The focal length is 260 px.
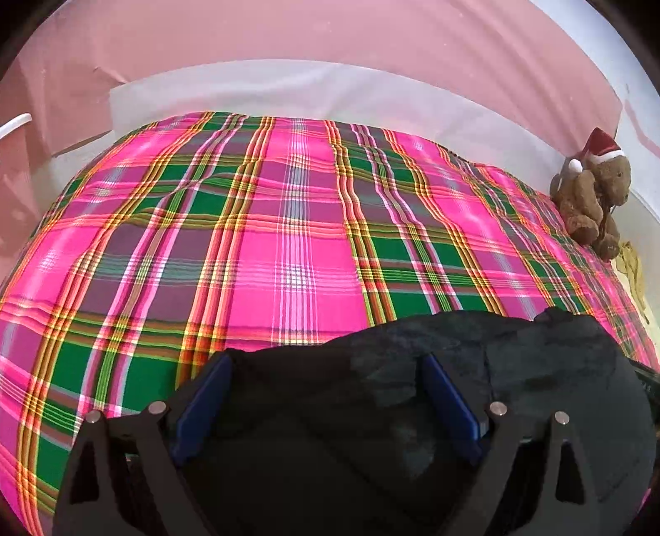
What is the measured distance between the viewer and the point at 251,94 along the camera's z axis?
1.515 ft

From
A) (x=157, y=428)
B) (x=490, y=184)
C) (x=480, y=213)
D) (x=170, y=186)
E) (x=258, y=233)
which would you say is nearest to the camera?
(x=157, y=428)

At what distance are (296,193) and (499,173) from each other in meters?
0.62

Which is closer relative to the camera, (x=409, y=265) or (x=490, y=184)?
(x=409, y=265)

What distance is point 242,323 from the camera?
165 mm

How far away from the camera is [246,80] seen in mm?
436

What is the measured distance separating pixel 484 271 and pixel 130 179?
46.4cm

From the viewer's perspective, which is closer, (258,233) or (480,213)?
(258,233)

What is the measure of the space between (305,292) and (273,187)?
6.02 inches

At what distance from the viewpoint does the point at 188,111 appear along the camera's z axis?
0.46m

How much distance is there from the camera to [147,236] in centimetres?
19.5

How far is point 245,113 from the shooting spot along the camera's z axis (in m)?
0.49

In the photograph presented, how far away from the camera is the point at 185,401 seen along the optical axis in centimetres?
6.8

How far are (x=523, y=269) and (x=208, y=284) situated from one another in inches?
15.31

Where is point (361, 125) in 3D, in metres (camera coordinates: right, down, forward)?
(0.074, -0.333, 0.526)

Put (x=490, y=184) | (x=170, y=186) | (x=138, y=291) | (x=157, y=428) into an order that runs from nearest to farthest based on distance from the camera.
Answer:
(x=157, y=428)
(x=138, y=291)
(x=170, y=186)
(x=490, y=184)

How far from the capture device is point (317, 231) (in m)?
0.25

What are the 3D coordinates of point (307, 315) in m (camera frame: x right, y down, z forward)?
(-0.016, 0.034, 0.182)

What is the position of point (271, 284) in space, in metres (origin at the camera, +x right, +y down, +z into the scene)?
(-0.045, 0.012, 0.194)

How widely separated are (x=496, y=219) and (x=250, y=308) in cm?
41.7

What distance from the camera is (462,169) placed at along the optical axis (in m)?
0.51

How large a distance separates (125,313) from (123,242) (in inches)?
3.30
